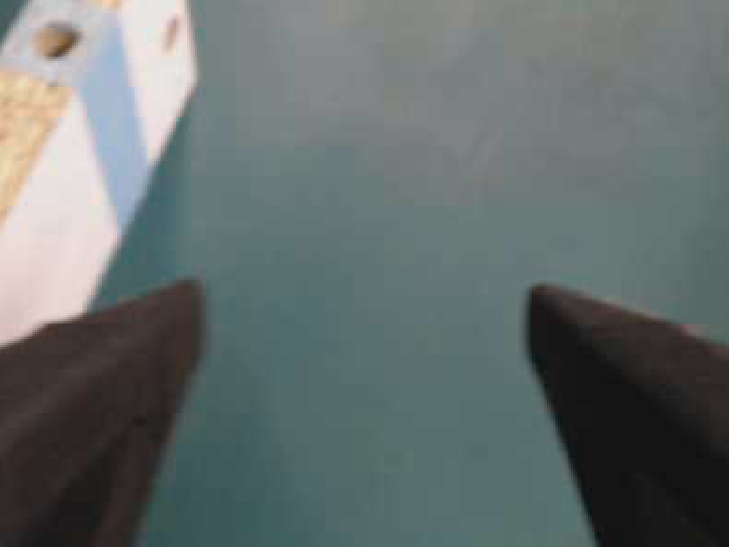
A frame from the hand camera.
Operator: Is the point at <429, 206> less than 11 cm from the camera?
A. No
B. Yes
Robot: A
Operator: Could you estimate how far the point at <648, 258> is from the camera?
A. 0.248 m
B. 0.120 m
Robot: A
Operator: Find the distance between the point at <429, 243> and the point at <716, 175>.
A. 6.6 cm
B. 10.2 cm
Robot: A
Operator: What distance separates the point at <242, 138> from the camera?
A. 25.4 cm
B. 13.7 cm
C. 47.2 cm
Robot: A
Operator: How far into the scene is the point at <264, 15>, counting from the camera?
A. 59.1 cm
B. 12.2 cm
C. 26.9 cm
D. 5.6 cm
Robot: C
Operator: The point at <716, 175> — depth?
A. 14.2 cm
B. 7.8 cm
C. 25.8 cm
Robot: C
